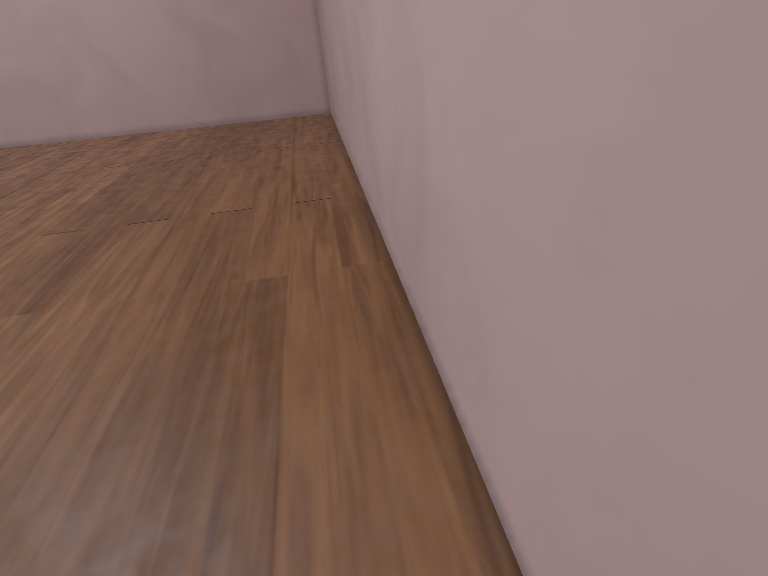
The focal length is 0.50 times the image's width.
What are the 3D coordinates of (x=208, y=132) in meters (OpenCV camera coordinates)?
(-1.099, -0.974, 2.498)

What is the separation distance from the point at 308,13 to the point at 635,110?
285.6 centimetres

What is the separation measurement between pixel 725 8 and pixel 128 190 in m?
1.866

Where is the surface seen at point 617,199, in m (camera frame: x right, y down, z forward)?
(0.111, -0.042, 0.190)

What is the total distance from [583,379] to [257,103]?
2910 millimetres

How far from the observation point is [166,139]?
2.403 meters

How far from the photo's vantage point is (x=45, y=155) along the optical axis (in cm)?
225.9

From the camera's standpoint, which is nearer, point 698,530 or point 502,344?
point 698,530

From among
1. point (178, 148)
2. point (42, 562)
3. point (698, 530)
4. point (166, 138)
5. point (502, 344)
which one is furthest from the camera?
point (166, 138)

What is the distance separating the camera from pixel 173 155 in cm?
203.9

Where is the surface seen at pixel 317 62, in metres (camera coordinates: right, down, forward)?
(-0.434, -1.471, 2.602)

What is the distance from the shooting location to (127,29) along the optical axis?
2343 millimetres

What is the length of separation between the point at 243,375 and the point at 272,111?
8.197ft

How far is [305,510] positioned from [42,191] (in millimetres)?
1903

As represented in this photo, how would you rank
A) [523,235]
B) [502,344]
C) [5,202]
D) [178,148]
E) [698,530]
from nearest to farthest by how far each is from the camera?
[698,530], [523,235], [502,344], [5,202], [178,148]

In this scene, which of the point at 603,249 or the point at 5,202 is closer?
the point at 603,249

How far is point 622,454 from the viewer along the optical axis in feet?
0.708

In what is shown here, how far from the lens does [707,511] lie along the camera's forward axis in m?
0.167

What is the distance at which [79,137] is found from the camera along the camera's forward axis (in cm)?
258.7

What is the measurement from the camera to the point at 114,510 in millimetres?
486

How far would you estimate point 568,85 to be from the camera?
0.212 meters

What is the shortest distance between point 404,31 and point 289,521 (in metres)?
0.624

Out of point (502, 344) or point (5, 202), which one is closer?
point (502, 344)
